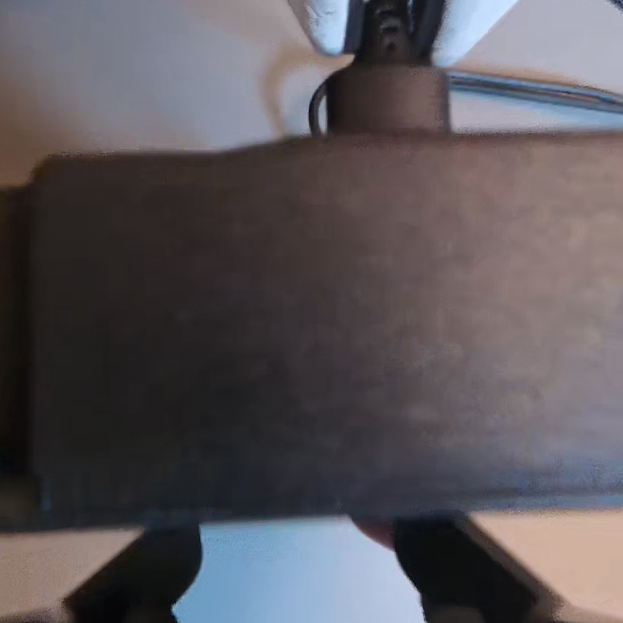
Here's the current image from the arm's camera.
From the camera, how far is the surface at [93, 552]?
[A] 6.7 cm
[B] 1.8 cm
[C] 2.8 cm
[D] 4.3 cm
A

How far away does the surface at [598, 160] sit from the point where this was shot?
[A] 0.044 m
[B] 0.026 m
A

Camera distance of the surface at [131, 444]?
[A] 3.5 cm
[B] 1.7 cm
A

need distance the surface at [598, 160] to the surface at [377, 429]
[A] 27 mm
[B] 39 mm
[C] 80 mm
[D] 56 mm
A

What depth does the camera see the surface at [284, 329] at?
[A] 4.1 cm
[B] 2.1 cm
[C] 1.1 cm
A

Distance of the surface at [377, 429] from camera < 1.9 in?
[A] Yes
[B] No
A

